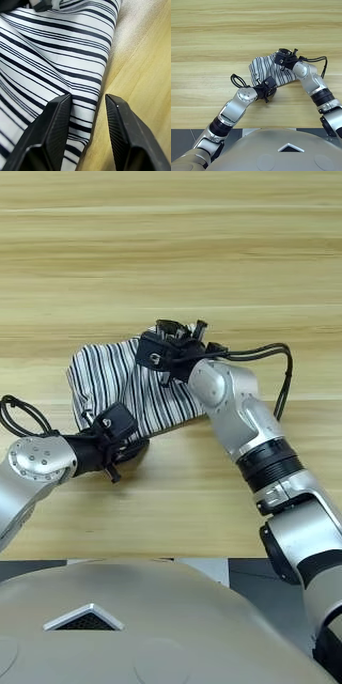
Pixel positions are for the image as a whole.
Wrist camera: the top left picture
What's the camera depth reading for the cloth at (30, 54)?
Options: 299 mm | 103 mm | 175 mm | 509 mm

103 mm

What depth does the camera see the spot at (82, 136) at?
Options: 91 mm | 183 mm | 369 mm | 45 mm

91 mm

From the viewpoint of this shot, is the spot at (54, 18) under 200 mm away?
Options: Yes | No

Yes

Is the spot at (151, 22) in front of the spot at (72, 81), as seen from the camera?
Options: Yes | No

No

How far from the camera would you say the spot at (94, 40) is?
Options: 108 mm | 198 mm

108 mm

